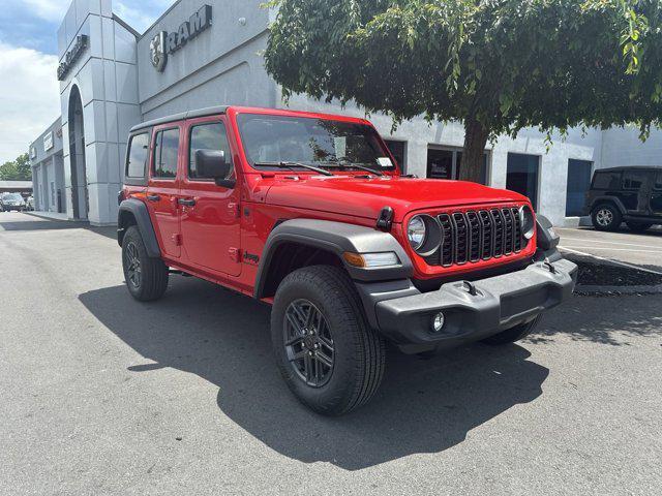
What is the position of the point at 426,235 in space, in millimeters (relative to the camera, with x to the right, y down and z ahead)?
(551, -75, 2842)

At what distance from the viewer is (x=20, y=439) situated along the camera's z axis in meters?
2.71

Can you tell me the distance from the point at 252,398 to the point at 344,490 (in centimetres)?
111

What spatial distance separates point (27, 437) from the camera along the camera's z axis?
2.73 metres

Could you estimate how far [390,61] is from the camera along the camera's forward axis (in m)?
5.70

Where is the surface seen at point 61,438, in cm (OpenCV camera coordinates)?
(-148, 105, 272)

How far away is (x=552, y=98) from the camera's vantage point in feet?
20.6

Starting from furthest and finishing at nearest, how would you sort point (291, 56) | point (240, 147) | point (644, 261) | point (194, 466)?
point (644, 261)
point (291, 56)
point (240, 147)
point (194, 466)

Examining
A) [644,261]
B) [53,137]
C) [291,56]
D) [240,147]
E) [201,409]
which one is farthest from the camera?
[53,137]

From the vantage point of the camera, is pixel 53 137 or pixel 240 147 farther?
pixel 53 137

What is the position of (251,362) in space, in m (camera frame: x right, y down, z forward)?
(-0.62, 0.89, 3.83)

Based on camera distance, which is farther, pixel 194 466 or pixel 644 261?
pixel 644 261

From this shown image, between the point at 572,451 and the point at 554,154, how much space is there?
53.5 ft

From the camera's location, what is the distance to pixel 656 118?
666cm

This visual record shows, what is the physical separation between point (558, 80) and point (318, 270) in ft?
14.0

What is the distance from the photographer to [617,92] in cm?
588

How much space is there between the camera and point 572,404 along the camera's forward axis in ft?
10.2

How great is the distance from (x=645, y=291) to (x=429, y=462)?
5161 mm

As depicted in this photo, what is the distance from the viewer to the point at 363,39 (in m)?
5.24

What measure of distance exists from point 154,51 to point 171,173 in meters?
13.7

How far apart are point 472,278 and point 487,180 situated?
12.9m

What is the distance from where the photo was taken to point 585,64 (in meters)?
5.30

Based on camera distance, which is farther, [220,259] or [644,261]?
[644,261]
